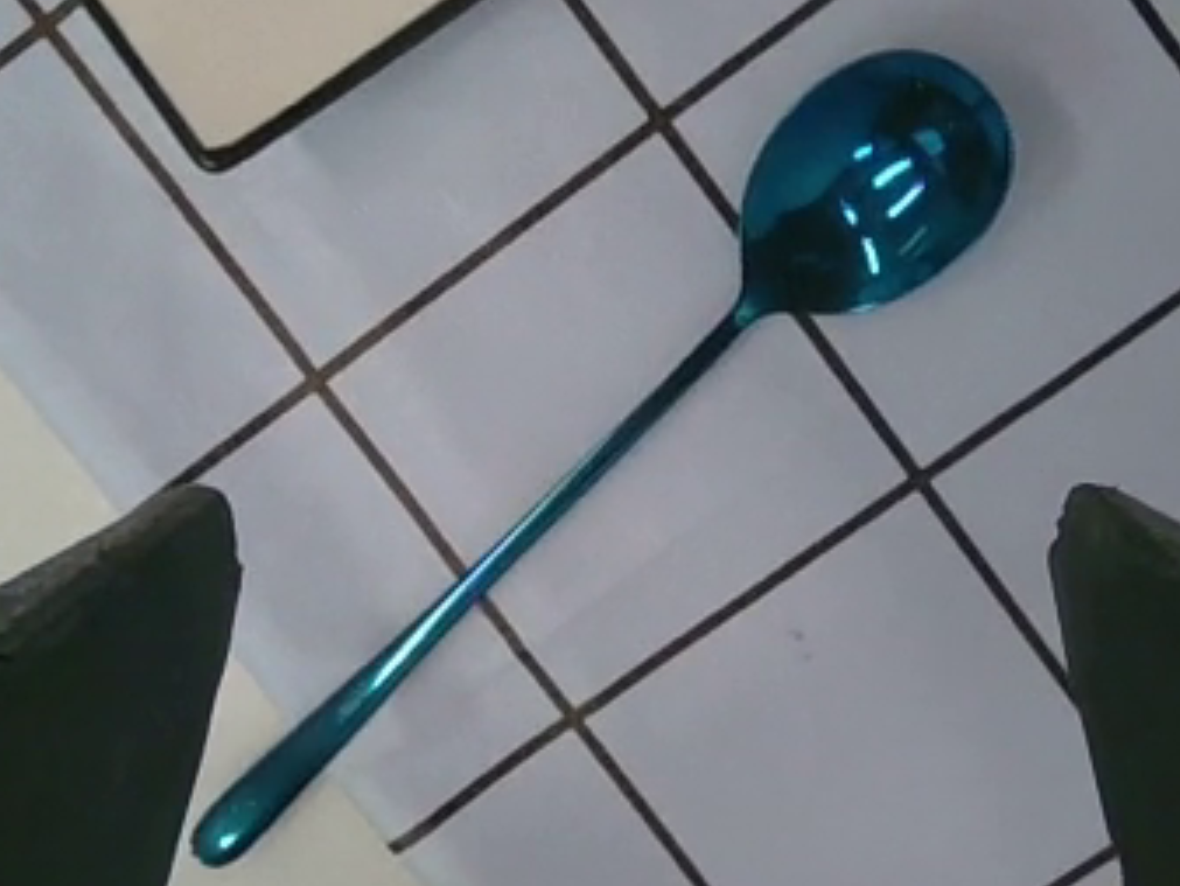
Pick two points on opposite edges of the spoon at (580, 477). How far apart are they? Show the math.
Physical size ≈ 21.1 cm
Opposite edges: (200, 858), (977, 81)
Size in the image = √((977 - 200)² + (858 - 81)²) = 1099 px
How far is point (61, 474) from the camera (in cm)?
26.8
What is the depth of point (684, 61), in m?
0.250
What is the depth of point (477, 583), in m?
0.264
